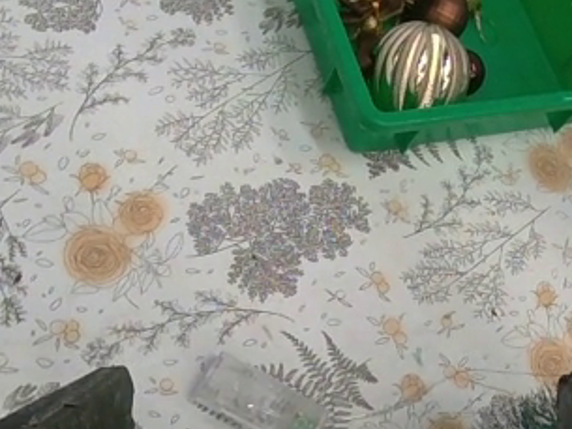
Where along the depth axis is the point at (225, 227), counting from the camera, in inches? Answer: 20 inches
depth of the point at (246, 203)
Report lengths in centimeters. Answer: 51 centimeters
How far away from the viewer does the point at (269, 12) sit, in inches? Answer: 23 inches
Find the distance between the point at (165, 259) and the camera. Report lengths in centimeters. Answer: 48 centimeters
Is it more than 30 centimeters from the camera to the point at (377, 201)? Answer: yes
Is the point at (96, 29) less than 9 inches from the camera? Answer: no
